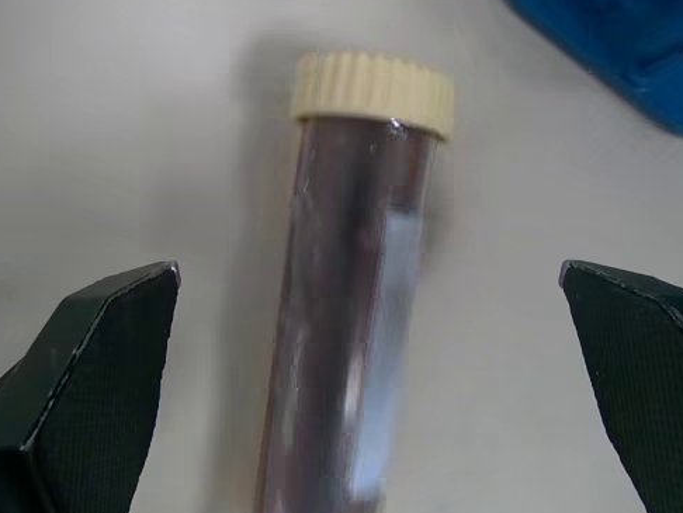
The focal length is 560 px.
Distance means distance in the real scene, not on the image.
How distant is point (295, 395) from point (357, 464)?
1.9 centimetres

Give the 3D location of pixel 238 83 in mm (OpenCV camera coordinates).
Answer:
(-24, -40, 125)

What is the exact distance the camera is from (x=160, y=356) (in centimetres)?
9.1

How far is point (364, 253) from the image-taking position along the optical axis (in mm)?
112

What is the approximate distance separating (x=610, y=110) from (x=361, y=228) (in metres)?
0.07

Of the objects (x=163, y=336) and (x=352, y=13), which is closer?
(x=163, y=336)

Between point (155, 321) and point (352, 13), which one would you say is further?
point (352, 13)

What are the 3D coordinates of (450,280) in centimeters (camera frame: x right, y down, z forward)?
(2.5, 0.5, 13.1)

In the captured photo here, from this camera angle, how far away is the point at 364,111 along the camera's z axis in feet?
0.35

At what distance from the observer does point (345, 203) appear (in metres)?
0.11

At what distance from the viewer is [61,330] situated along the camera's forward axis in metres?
0.07

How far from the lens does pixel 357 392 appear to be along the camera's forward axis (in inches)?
4.57

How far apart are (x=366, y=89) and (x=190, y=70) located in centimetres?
4.3

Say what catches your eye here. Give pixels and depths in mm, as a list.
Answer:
- tube (354, 343): 114 mm

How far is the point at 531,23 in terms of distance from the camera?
0.13m

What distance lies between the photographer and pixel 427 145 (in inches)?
4.51

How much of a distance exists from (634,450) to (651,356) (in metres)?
0.01

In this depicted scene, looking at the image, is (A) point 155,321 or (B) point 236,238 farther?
(B) point 236,238
